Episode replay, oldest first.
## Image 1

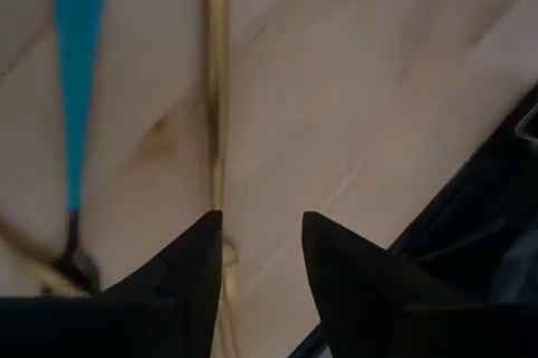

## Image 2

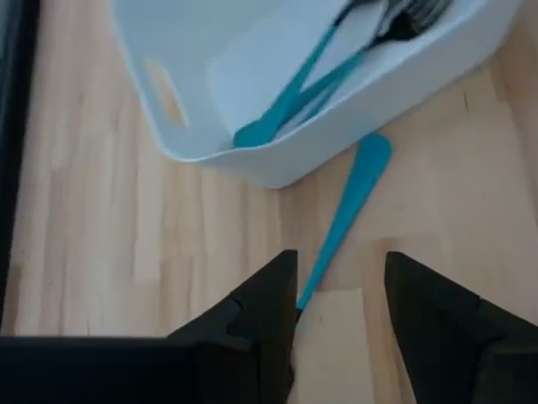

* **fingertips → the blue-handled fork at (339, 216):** 10 centimetres
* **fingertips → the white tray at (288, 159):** 10 centimetres
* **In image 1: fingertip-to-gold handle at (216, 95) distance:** 6 centimetres
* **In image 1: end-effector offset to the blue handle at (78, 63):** 6 centimetres to the left / 5 centimetres up / 3 centimetres forward
